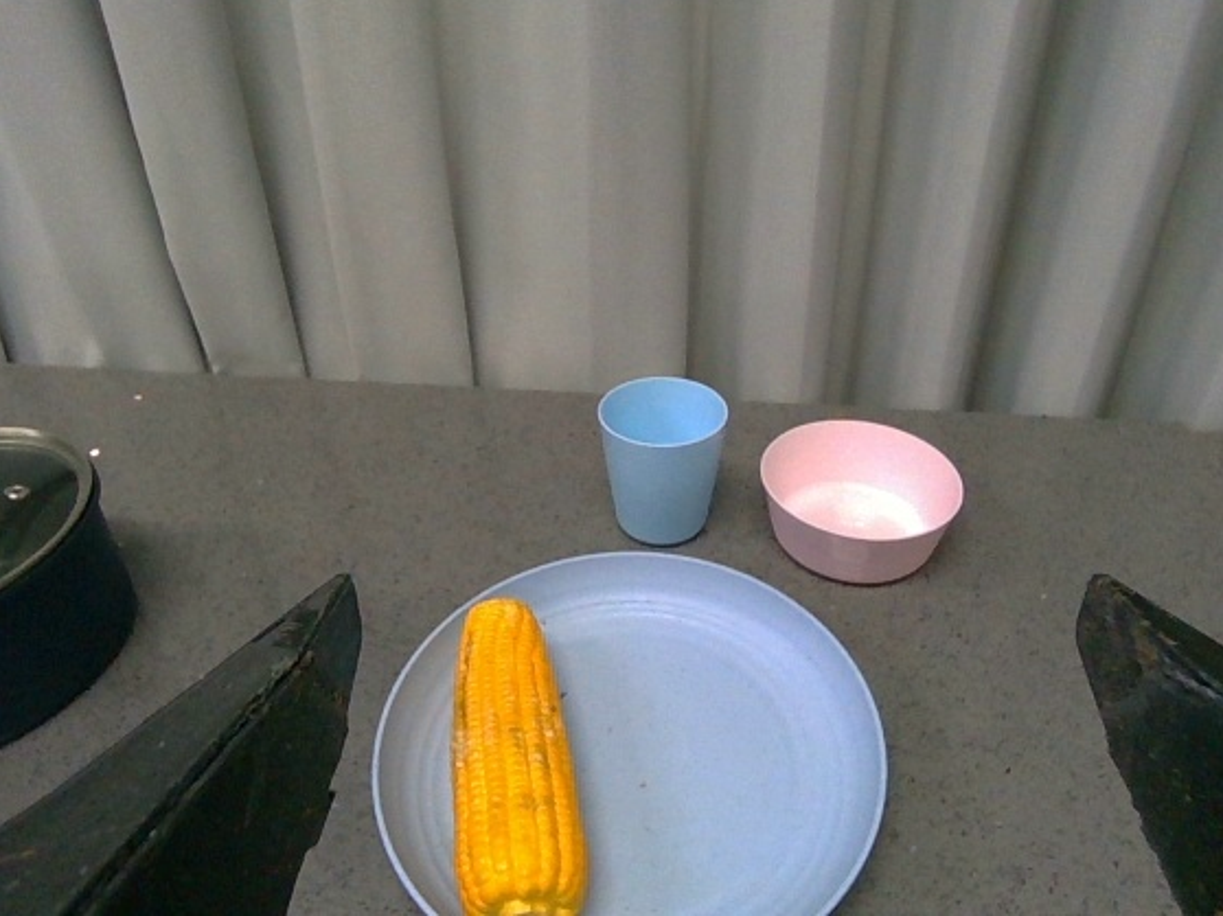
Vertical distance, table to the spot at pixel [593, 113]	22.4 centimeters
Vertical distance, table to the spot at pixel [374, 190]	16.8 centimeters
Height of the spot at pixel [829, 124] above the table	21.5 centimeters
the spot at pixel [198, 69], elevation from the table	24.9 centimeters
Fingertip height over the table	28.5 centimeters
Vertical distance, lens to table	35.6 centimeters
